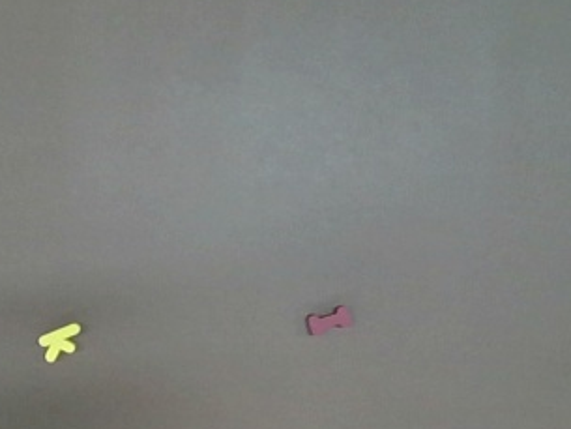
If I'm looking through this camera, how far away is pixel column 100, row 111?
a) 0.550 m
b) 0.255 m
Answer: a
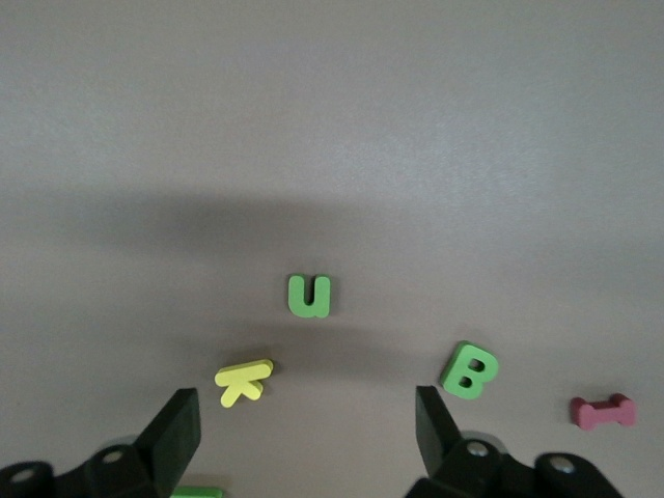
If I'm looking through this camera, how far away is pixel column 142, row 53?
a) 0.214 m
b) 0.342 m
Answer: a
